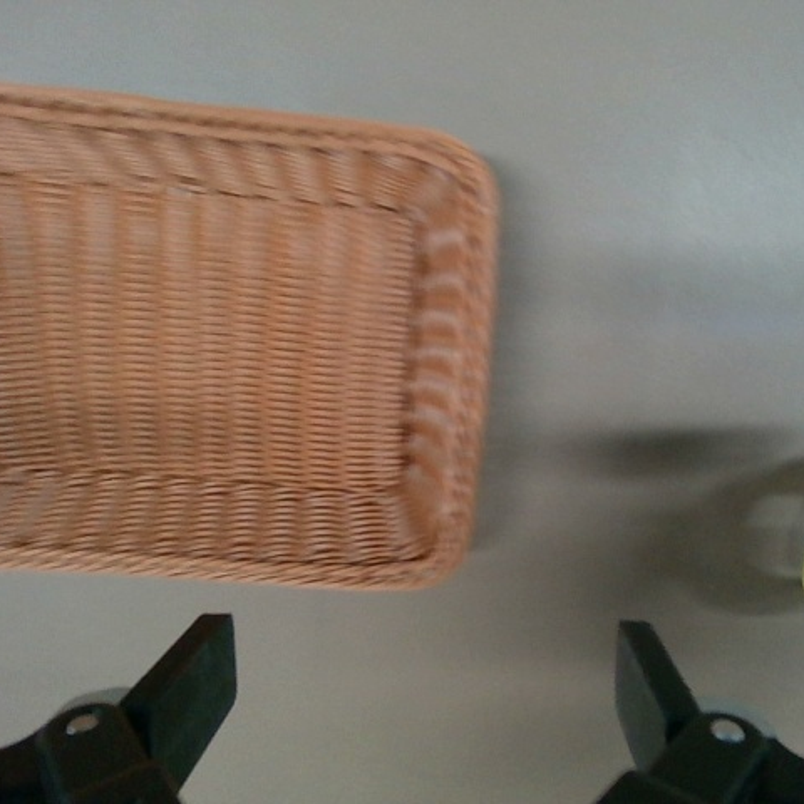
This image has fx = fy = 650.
Input: At which pixel can you see the basket, and how far away, in metres?
Output: 178,335, 0.378 m
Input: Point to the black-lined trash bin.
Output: Can't see any black-lined trash bin
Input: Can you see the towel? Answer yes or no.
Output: No
